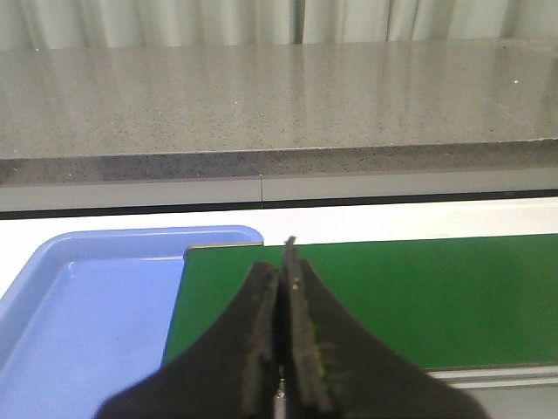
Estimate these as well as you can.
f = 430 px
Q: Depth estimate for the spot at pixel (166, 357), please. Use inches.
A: 13.0 in.
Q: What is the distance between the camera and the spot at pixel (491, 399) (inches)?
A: Roughly 12.9 in.
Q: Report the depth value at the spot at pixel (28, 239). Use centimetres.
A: It's 56.3 cm away.
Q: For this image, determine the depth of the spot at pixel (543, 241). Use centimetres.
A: Looks like 42.3 cm.
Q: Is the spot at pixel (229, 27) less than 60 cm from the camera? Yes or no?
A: no
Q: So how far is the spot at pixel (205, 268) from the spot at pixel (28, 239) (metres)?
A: The distance is about 0.302 m.
